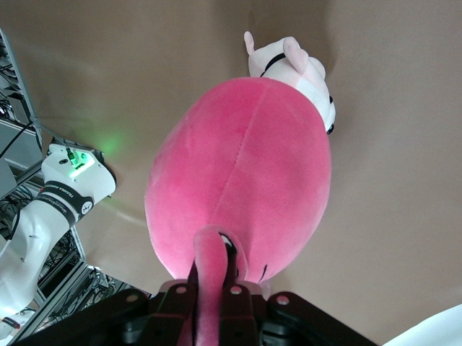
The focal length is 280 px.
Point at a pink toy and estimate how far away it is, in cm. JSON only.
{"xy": [241, 169], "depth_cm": 16.9}
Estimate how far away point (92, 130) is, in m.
0.713
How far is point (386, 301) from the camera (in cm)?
77.5
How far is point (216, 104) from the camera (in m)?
0.190
